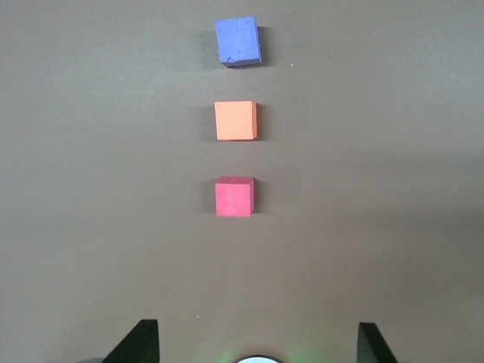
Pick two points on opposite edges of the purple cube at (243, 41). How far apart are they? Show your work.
Physical span ≈ 6.6 cm
Edges: (217, 45), (259, 39)
Span in pixels = √((259 − 217)² + (45 − 39)²) = 42 px
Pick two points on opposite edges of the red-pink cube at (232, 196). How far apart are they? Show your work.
Physical span ≈ 6.7 cm
Edges: (215, 196), (254, 196)
Span in pixels = 254 − 215 = 39 px
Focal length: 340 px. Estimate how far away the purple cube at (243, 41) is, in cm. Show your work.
Depth = focal length × physical span / span in pixels = 340 × 6.6 / 42 = 53.4 cm
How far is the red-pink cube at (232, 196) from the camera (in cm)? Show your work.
Depth = focal length × physical span / span in pixels = 340 × 6.7 / 39 = 58.4 cm
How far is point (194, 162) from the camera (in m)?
0.63
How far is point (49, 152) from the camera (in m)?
0.63
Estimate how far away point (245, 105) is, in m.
0.53
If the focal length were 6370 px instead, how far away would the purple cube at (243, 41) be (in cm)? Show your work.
Depth = focal length × physical span / span in pixels = 6370 × 6.6 / 42 = 1001.0 cm
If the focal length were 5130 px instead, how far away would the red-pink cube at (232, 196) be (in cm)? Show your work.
Depth = focal length × physical span / span in pixels = 5130 × 6.7 / 39 = 881.3 cm
